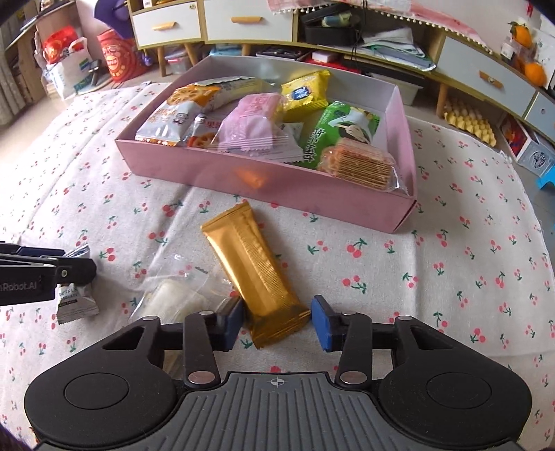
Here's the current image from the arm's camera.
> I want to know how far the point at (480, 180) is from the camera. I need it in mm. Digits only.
235
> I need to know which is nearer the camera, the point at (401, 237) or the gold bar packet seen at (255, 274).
gold bar packet seen at (255, 274)
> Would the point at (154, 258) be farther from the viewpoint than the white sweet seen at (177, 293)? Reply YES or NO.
YES
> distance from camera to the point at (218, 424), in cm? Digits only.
4.1
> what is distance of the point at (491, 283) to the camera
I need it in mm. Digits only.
172
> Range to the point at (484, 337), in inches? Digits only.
5.8
